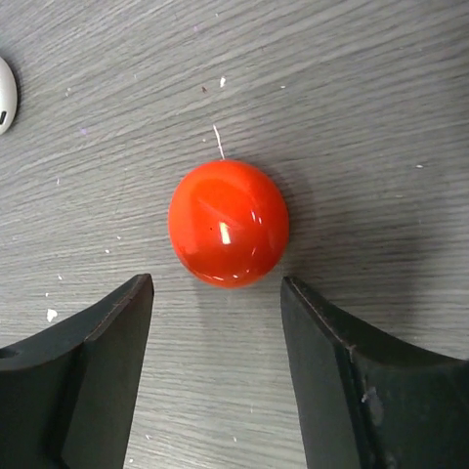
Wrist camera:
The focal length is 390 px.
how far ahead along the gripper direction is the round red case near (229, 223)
0.006 m
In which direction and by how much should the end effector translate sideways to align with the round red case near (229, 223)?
right by 0.005 m
